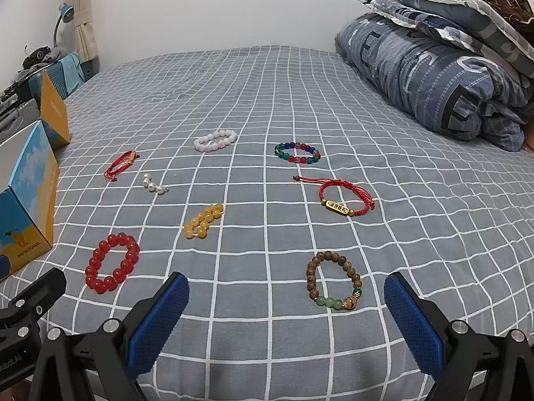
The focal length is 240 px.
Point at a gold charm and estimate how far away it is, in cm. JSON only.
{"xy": [332, 205], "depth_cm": 29.2}
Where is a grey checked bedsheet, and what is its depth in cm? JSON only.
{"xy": [479, 226], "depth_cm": 26.6}
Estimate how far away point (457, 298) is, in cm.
19.0
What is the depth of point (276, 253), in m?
0.237
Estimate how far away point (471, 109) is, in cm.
39.6
